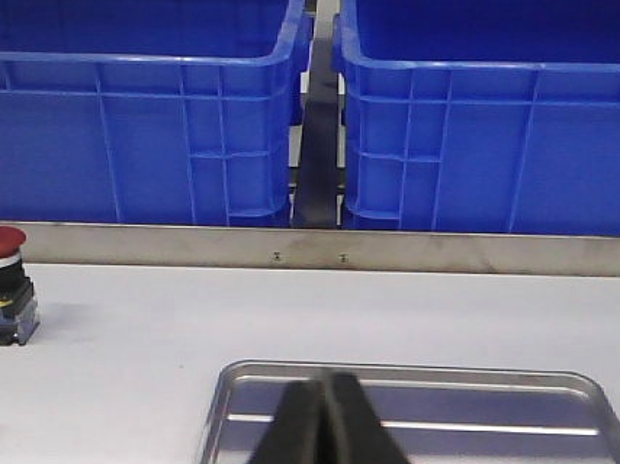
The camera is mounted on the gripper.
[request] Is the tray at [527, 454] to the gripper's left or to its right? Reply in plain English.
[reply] To bring the tool in line with the tray at [527, 454], nudge it right.
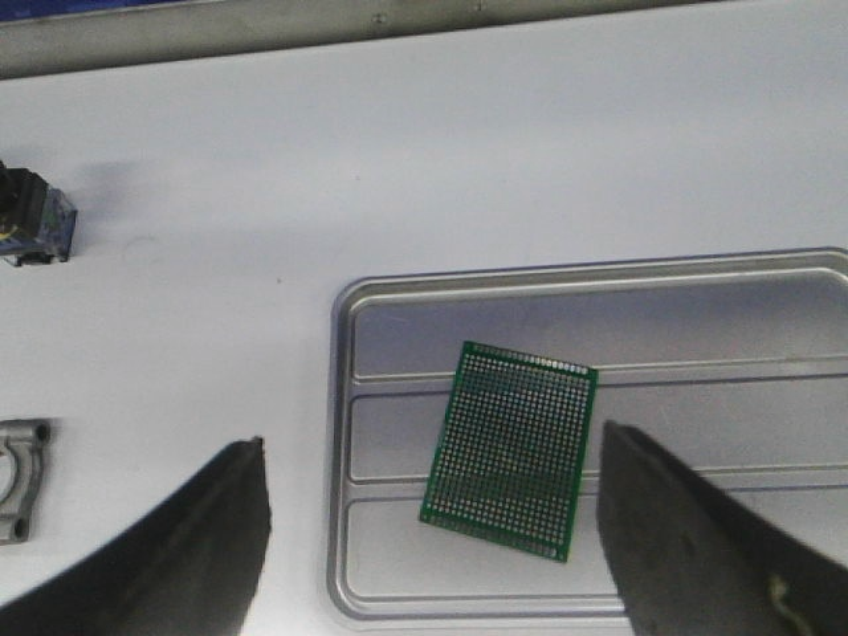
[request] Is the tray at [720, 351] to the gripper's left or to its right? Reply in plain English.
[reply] To bring the tool in line with the tray at [720, 351], nudge it right.
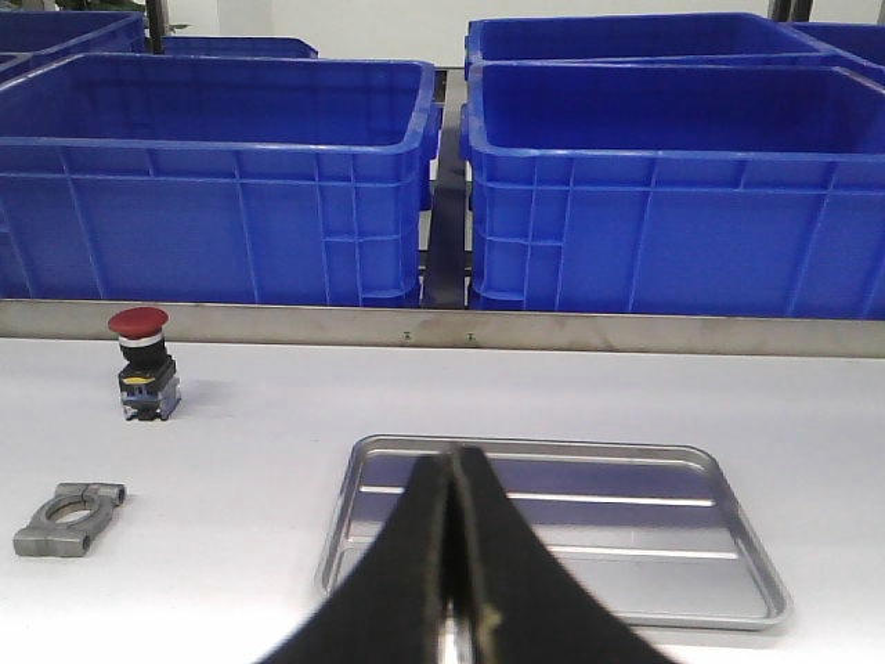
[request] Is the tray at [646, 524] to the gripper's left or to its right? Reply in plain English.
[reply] To bring the tool in line with the tray at [646, 524], nudge it right.
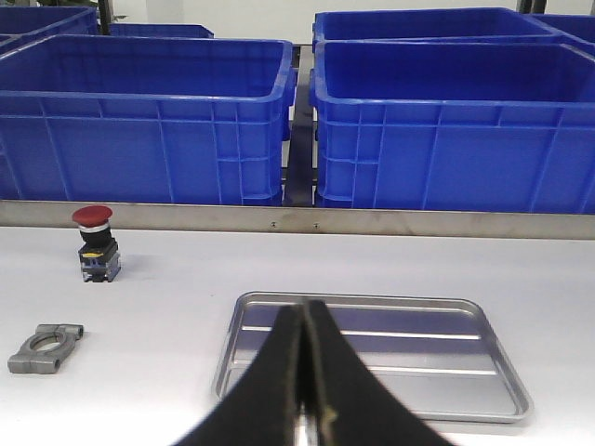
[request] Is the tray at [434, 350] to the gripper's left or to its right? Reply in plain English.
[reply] To bring the tool in line with the tray at [434, 350], nudge it right.
